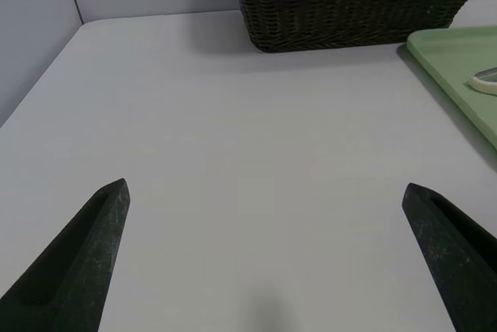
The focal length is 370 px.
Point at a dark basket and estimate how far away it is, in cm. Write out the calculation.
Location: (295, 21)
Opposite edges: (245, 22), (450, 22)
Apparent size = 450 - 245 = 205 px
Actual size ~ 23.9 cm
Distance = focal length * actual size / apparent size = 370 * 23.9 / 205 = 43.1 cm
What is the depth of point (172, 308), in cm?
20.3
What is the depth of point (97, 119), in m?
0.355
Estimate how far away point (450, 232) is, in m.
0.095
